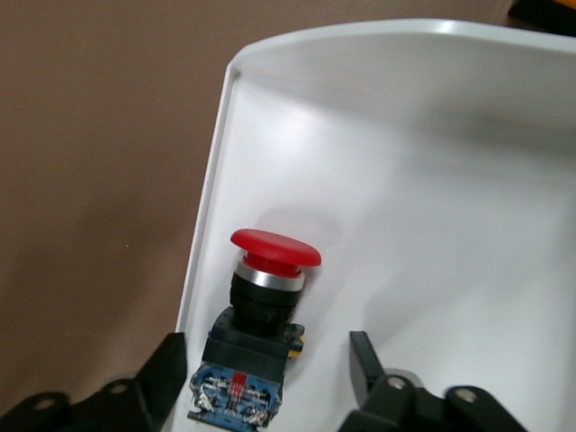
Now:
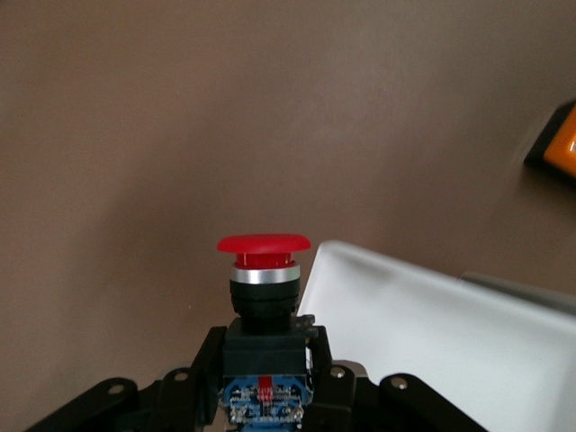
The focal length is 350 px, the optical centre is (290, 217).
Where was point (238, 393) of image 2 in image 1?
moved
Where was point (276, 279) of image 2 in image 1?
moved
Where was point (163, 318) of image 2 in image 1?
[97, 262]
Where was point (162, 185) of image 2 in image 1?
[76, 103]
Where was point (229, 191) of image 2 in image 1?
[157, 98]
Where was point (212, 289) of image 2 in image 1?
[151, 219]
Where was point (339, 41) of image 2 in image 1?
out of view
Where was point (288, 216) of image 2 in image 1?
hidden
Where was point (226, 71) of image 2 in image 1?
out of view
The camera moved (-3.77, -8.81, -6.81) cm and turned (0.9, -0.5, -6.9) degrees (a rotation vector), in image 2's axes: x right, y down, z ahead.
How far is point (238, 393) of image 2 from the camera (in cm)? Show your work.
In image 1: it moved, so can't triangulate
Depth ≈ 13.4 cm
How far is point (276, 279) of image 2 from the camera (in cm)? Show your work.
In image 1: it moved, so can't triangulate
Depth ≈ 13.8 cm
